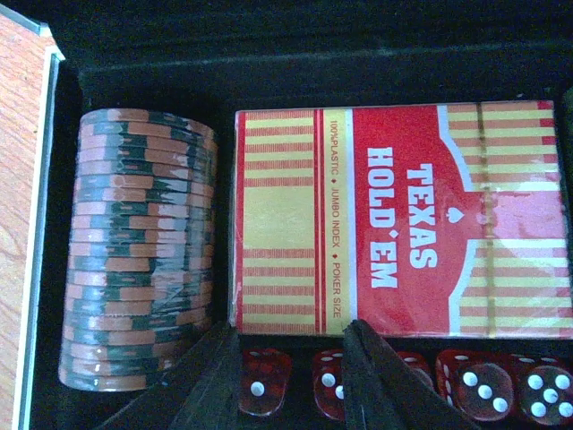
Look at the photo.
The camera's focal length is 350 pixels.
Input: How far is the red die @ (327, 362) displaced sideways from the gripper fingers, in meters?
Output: 0.010 to the right
